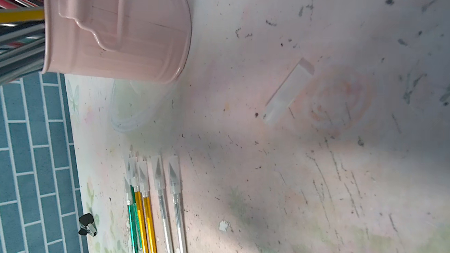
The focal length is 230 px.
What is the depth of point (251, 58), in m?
0.177
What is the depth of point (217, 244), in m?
0.233
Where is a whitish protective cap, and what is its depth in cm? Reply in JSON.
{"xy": [173, 161], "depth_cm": 26.4}
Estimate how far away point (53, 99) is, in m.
0.616
